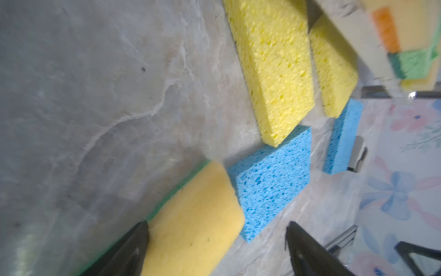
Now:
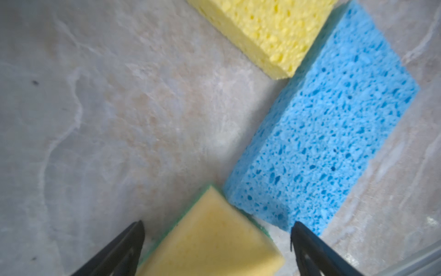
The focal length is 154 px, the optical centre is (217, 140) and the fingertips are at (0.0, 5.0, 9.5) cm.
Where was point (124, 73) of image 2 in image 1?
[200, 98]
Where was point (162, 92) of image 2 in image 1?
[213, 120]
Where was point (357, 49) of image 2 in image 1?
[301, 147]
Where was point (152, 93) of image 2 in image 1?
[208, 118]
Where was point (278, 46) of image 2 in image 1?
[277, 131]
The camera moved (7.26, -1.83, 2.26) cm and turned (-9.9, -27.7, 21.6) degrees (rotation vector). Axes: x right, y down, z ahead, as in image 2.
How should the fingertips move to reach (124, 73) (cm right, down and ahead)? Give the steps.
Same point in image 1: (200, 98)
Lens distortion: small
Corrected for the turn = (200, 98) rotated by (9.9, 27.7, -21.6) degrees = (255, 61)
Parallax in x = 255 - 124 = 131 px
Pixels from centre = 255 - 217 = 38 px
Depth = (focal length * move right - pixels from centre * move ahead) / parallax = (154 * 7.26 - 38 * 2.26) / 131 = (1118.04 - 85.88) / 131 = 1032.16 / 131 = 7.9 cm
Right of the camera: about -4.7 cm
Down from the camera: about -3.2 cm
From the fingertips = (right, down, depth) - fingertips = (-4.7, -3.2, 7.9) - (0.0, 5.0, 9.5) = (-4.7, -8.2, -1.6) cm
Between the fingers? no
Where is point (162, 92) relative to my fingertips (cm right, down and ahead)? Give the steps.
Same point in image 1: (213, 120)
Lens distortion: small
Corrected for the turn = (213, 120) rotated by (9.9, 27.7, -21.6) degrees = (278, 77)
Parallax in x = 278 - 162 = 116 px
Pixels from centre = 278 - 217 = 61 px
Depth = (focal length * move right - pixels from centre * move ahead) / parallax = (154 * 7.26 - 61 * 2.26) / 116 = (1118.04 - 137.86) / 116 = 980.18 / 116 = 8.4 cm
Right of the camera = (x - centre x) * depth / focal length = (162 - 217) * 8.4 / 154 = -3.0 cm
Down from the camera = (y - centre y) * depth / focal length = (92 - 140) * 8.4 / 154 = -2.6 cm
From the fingertips = (right, down, depth) - fingertips = (-3.0, -2.6, 8.4) - (0.0, 5.0, 9.5) = (-3.0, -7.6, -1.1) cm
Between the fingers? no
